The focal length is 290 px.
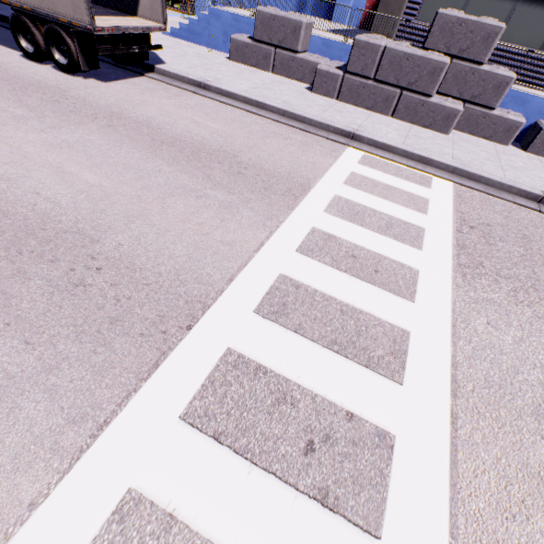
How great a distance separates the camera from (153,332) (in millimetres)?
3163

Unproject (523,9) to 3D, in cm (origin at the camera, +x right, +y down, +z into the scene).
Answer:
(846, -882, 1014)

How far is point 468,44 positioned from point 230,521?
12.9 m

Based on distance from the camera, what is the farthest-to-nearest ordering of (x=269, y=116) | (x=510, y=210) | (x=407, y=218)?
(x=269, y=116) → (x=510, y=210) → (x=407, y=218)

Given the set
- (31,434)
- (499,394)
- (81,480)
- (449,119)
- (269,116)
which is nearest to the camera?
(81,480)

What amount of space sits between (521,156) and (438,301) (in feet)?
28.3

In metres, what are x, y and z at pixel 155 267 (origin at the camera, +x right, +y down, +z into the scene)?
(-1.53, -0.05, 3.84)

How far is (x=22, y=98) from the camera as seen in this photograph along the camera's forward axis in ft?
22.7

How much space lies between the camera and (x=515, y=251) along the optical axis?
18.7 feet

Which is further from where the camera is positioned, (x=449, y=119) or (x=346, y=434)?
(x=449, y=119)

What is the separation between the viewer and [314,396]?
295 cm

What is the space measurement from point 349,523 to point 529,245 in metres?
6.43

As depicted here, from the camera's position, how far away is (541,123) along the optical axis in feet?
31.8

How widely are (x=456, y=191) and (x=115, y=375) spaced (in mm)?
8066

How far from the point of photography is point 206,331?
328cm

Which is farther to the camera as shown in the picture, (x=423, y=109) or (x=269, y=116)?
(x=423, y=109)

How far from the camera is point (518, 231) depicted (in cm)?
633

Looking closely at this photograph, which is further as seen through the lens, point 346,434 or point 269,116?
point 269,116

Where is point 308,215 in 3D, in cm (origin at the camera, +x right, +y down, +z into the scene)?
(66, -101, 537)

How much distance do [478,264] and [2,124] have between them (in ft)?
30.7

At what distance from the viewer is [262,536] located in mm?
2122

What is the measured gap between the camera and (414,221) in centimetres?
588

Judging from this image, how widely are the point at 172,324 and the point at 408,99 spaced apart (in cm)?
1052
